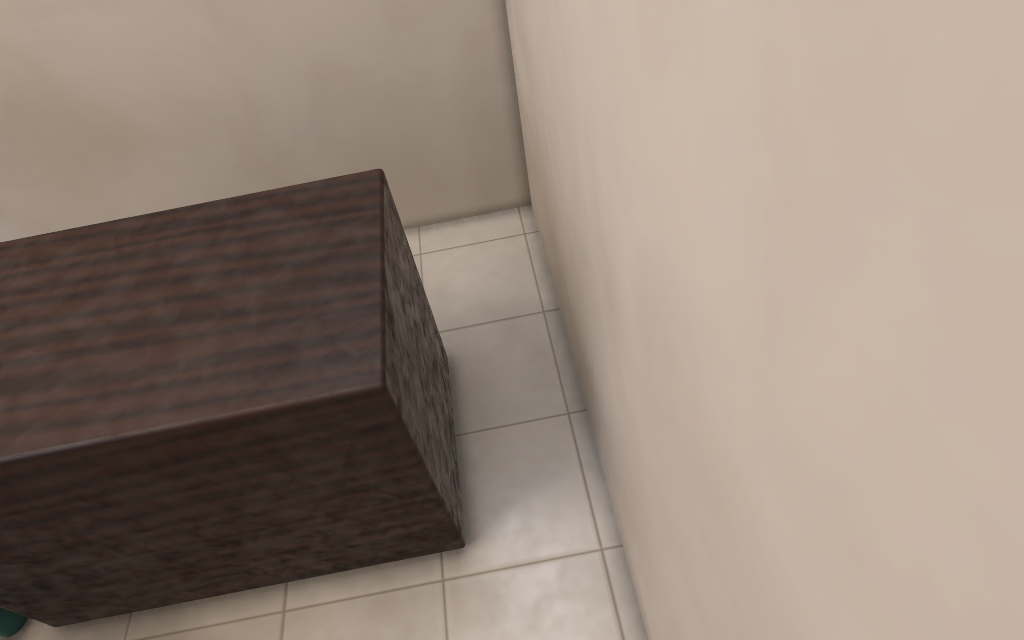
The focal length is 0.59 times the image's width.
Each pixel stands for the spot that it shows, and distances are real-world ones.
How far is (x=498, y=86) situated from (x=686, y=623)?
4.142ft

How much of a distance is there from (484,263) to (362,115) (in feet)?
1.588

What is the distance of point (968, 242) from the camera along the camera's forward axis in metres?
0.160

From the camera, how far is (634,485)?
0.841 metres

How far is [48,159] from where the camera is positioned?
4.868 feet

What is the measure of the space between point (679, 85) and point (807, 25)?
0.474 feet

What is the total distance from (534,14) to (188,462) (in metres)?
0.806

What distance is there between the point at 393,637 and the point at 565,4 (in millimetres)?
1028

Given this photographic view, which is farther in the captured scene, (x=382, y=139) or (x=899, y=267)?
(x=382, y=139)

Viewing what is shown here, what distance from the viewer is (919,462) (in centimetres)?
19.9

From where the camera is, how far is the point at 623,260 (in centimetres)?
61.6

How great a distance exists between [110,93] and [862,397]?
1653 millimetres

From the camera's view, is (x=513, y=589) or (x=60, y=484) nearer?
(x=60, y=484)

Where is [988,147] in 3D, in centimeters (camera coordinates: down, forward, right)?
(-4.2, 14.8, 11.6)

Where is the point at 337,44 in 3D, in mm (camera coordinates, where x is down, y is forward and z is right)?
(-622, 1382, -394)

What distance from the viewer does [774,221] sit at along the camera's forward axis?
26.9 centimetres

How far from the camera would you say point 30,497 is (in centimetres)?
81.8

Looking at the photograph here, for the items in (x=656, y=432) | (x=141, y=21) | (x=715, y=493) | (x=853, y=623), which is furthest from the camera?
(x=141, y=21)

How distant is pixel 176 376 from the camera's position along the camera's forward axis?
31.63 inches

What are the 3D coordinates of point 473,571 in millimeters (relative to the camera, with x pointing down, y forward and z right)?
(467, 1136, -71)

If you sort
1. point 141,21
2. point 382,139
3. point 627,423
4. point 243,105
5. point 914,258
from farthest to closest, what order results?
point 382,139, point 243,105, point 141,21, point 627,423, point 914,258

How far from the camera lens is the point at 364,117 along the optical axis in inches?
59.90

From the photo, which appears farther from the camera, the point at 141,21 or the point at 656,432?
the point at 141,21
